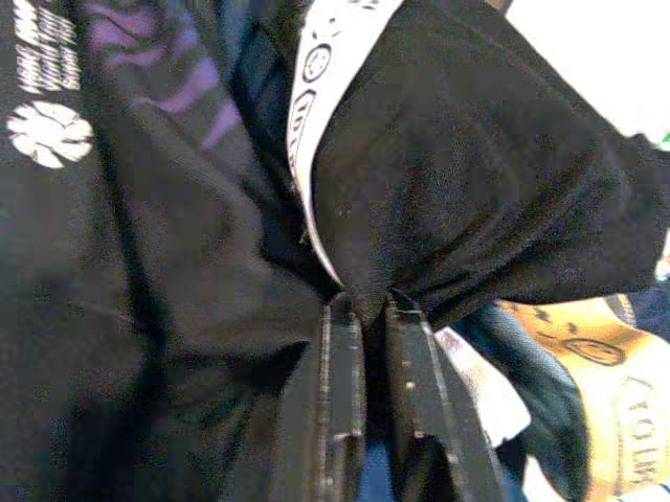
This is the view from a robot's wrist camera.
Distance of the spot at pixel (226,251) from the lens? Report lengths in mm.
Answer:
Looks like 104 millimeters.
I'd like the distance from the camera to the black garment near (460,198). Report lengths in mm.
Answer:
I'd say 93 millimeters.
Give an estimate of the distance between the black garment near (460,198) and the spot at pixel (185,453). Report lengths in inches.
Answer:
That's roughly 3.4 inches.
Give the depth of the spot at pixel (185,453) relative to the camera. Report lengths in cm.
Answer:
10.1 centimeters or so.
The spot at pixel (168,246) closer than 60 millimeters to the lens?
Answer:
No.
